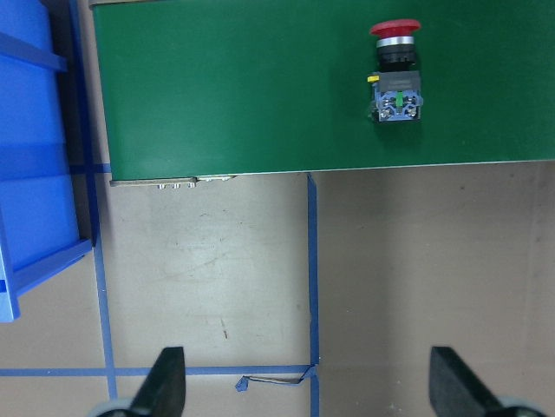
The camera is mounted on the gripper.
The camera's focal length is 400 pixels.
From this vantage point, how far off is the surface at [385, 105]?
12.8 in
Could you estimate how far the surface at [56, 288] is from the camera?
18.0 in
Along the viewing direction, how far away is the surface at [276, 146]?
14.0 in
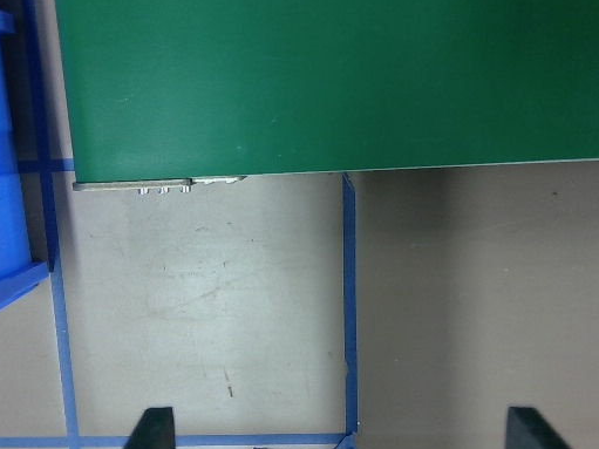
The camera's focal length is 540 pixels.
From this vantage point, how far off is the surface at [192, 325]?
17.7 in
Could you estimate how far the surface at [163, 250] is from the camera?
17.3 in
Along the viewing direction, how far away is the surface at [369, 224]?
16.9 in
